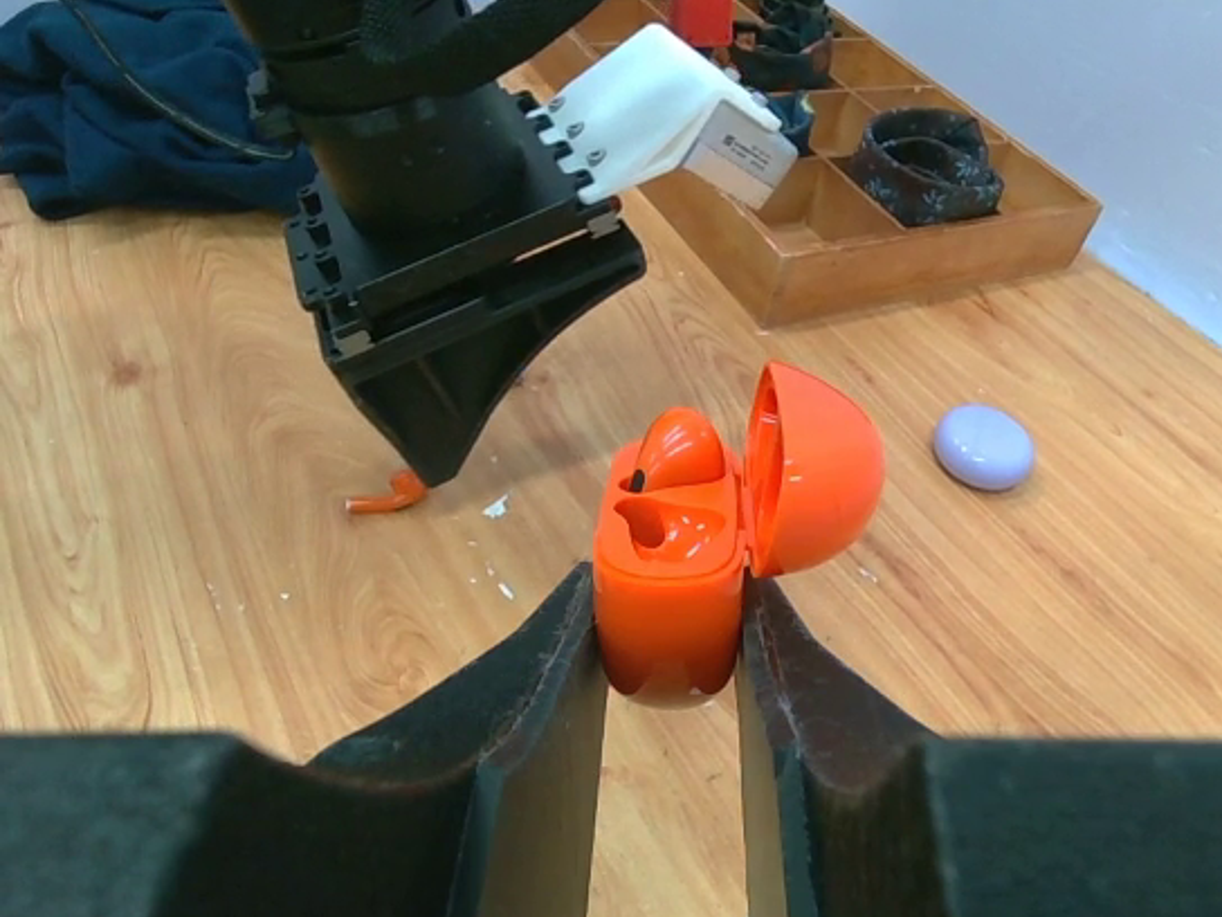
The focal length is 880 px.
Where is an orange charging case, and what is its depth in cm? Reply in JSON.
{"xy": [710, 513], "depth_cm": 12.4}
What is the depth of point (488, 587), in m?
0.336
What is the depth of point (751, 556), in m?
0.118
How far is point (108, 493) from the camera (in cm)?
33.1
